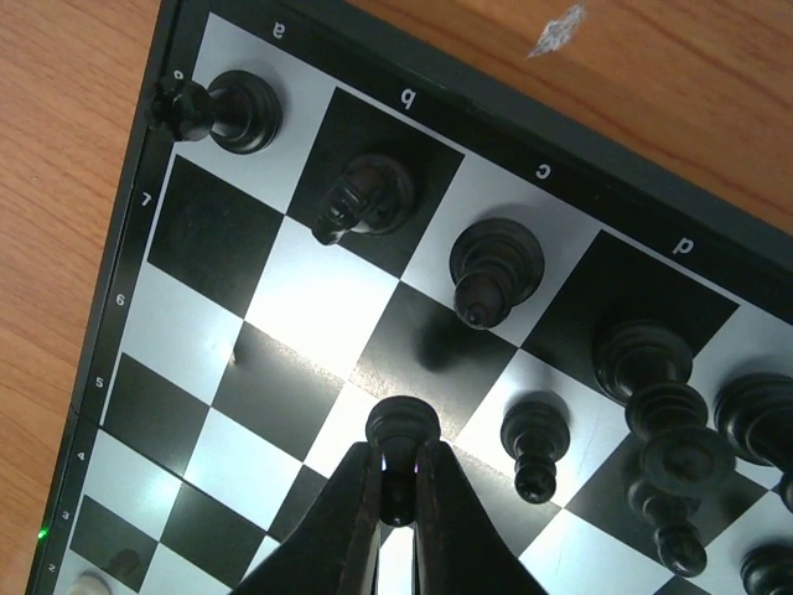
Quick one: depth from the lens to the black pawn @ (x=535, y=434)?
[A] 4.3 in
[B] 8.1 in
[A]
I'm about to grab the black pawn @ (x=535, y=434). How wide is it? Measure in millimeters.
13 mm
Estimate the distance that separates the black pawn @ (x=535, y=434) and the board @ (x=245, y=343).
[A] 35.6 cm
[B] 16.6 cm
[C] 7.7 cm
[C]
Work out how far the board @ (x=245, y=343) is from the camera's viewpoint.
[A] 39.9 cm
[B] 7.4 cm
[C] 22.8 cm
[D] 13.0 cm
[D]
